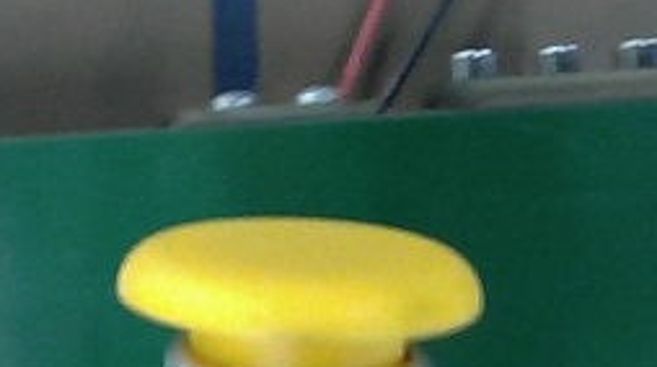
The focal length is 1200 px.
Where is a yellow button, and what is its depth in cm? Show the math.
Pixel: (293, 303)
Endpoints: (128, 304), (482, 304)
Span in the image = 482 - 128 = 354 px
True span ≈ 4.3 cm
Distance = focal length * true span / span in the image = 1200 * 4.3 / 354 = 14.6 cm
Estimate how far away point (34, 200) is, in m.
0.20
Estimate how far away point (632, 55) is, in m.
0.27
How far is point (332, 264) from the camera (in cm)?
14.8
